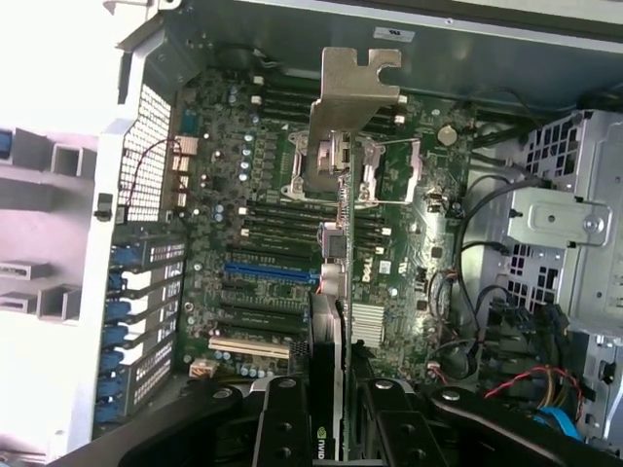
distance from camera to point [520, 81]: 336 mm
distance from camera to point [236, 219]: 406 mm
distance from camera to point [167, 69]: 311 mm
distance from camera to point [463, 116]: 400 mm
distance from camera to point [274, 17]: 276 mm
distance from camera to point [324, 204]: 404 mm
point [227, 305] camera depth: 409 mm
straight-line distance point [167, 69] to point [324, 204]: 191 mm
